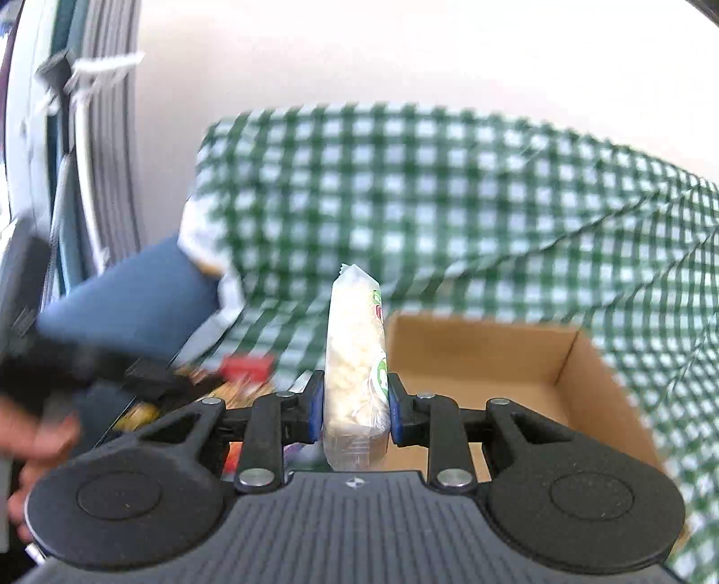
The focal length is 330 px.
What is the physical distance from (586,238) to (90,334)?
898mm

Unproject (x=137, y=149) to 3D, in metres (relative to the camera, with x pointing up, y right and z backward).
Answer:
(0.478, -0.686, -0.813)

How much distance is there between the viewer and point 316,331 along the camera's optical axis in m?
0.628

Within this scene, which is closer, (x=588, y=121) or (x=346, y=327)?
(x=346, y=327)

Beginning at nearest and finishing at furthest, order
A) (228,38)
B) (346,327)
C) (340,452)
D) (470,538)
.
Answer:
(470,538) → (340,452) → (346,327) → (228,38)

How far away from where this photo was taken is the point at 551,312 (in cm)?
62.2

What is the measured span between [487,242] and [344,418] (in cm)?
60.1

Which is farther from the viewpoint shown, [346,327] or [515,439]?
[346,327]

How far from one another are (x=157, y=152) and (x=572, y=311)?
3.893 feet

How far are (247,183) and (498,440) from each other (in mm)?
661

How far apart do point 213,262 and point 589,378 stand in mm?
646

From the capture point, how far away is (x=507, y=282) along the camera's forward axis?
2.133 ft

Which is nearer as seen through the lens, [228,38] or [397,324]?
[397,324]

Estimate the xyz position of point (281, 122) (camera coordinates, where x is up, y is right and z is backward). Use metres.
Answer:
(0.388, -0.161, -0.642)

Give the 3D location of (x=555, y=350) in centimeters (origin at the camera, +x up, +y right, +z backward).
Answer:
(-7.5, 30.7, -44.8)

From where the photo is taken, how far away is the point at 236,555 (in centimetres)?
3.6

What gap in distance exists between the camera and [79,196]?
1.981 ft

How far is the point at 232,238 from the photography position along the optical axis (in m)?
0.628

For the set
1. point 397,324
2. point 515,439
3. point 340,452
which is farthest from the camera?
point 397,324

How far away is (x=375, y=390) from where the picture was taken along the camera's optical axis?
0.126m

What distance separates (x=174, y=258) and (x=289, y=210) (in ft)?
0.790

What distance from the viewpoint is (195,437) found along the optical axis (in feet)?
0.224

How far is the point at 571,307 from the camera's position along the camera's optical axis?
61.8cm
